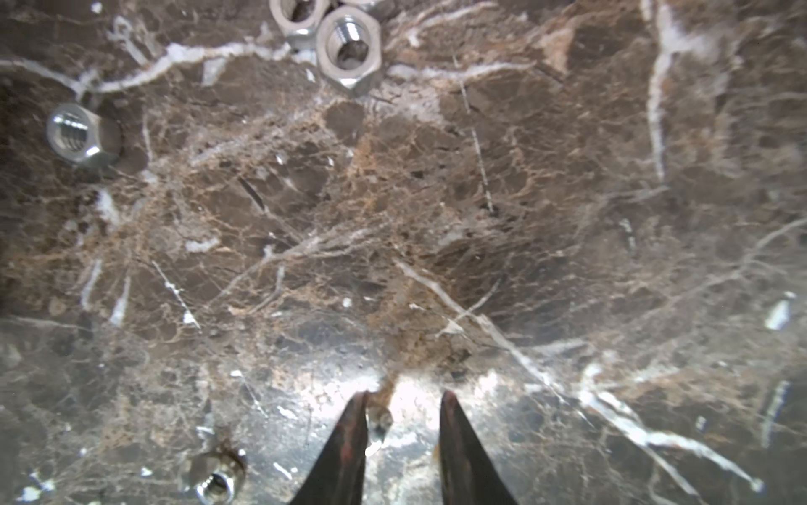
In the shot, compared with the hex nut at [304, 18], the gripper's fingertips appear lower.
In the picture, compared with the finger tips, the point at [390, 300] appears higher.
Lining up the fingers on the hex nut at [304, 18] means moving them 4.0 cm to the left and 11.5 cm up.
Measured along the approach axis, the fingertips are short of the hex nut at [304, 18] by 7.6 cm.
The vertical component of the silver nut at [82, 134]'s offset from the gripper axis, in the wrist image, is 7.6 cm up.
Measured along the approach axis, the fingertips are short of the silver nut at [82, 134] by 6.3 cm.
